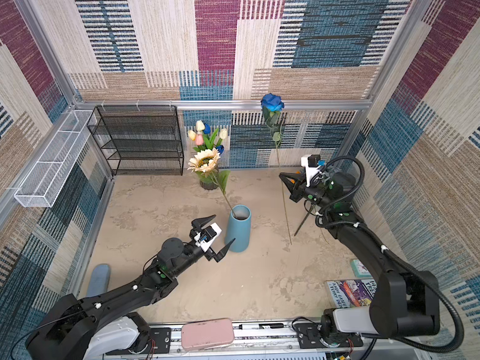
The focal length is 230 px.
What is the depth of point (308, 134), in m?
1.142
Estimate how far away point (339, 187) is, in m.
0.629
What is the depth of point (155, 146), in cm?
115.7
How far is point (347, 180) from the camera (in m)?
0.630
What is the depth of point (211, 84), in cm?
93.0
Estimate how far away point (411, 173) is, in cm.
79.7
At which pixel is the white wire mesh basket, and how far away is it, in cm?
(50, 172), 75.4 cm
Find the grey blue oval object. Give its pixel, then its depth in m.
(99, 280), 0.840 m
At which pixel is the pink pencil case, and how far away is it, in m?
(220, 332), 0.747 m
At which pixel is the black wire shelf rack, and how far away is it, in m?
(133, 140), 1.130 m
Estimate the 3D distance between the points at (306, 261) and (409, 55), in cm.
80.8
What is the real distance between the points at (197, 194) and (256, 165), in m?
0.380
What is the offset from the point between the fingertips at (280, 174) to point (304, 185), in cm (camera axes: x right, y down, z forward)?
5.0, 3.8, -8.8
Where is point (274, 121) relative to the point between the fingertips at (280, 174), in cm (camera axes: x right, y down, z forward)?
-3.6, -16.0, -6.4
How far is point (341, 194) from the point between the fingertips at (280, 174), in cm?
21.9
